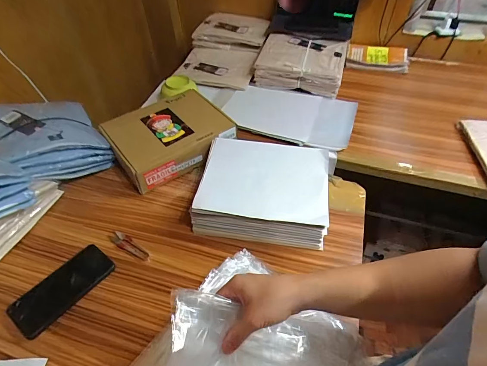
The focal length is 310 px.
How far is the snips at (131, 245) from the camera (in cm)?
61.2
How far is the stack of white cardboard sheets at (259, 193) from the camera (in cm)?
66.3
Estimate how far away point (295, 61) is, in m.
0.95
